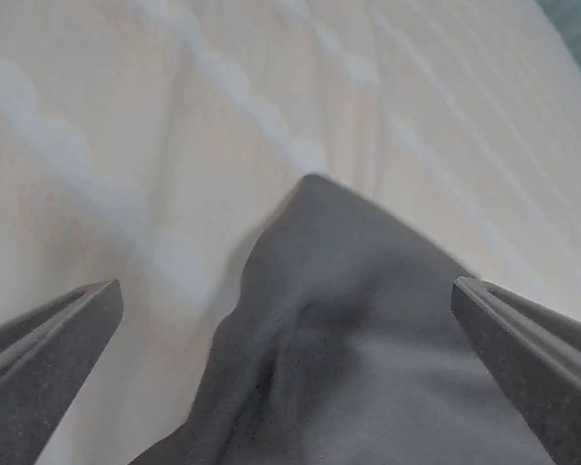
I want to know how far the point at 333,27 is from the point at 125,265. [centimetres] Around 18.3 centimetres, point to point.
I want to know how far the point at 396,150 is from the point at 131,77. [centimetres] Around 15.5 centimetres, point to point.
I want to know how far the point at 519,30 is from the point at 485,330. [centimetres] Around 70.2 centimetres, point to point.
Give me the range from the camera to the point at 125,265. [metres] It's 0.116 metres away.
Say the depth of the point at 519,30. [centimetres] Close to 52.4 centimetres.
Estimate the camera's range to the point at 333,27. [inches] I'd say 7.8 inches.
